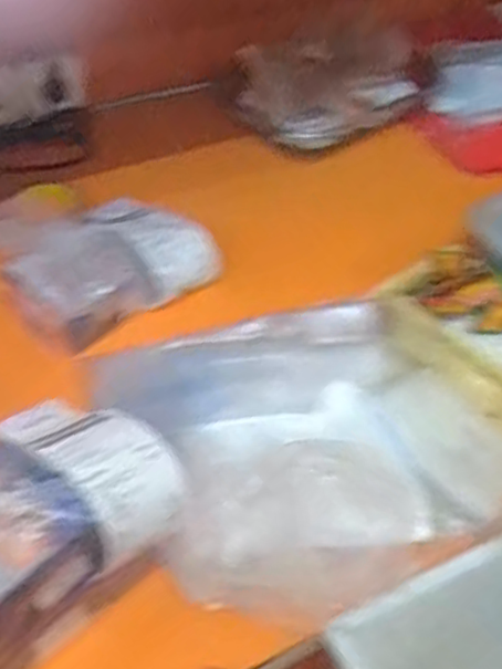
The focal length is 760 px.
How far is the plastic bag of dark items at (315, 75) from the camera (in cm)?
97.1
